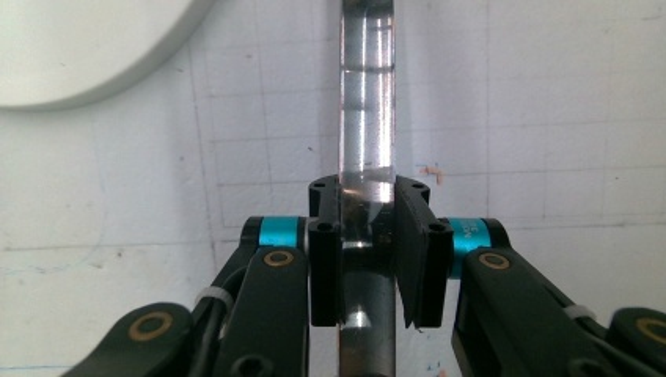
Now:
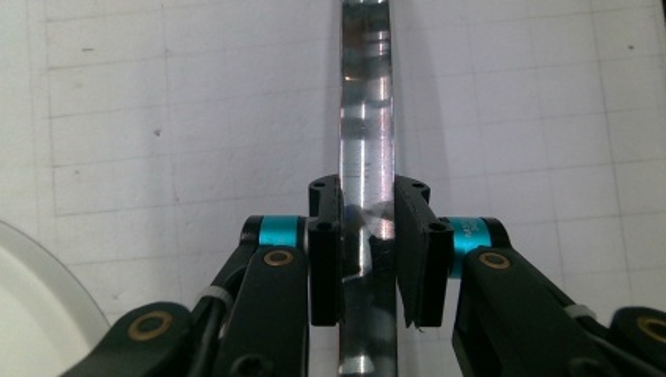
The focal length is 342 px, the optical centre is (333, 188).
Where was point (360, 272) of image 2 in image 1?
moved
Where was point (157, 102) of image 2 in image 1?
out of view
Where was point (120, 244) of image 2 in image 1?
out of view
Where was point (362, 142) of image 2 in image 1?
moved
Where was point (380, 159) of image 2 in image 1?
moved
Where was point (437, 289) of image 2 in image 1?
on the gripper
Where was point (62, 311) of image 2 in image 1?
out of view
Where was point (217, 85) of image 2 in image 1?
out of view
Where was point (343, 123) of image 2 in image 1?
moved
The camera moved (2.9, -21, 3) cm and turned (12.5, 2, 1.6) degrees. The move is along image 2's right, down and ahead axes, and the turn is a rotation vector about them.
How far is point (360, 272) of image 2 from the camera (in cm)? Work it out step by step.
In image 1: it moved, so can't triangulate
Estimated depth ~ 8.8 cm
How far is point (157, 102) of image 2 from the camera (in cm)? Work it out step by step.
In image 1: out of view, so can't triangulate
Estimated depth ~ 13.2 cm
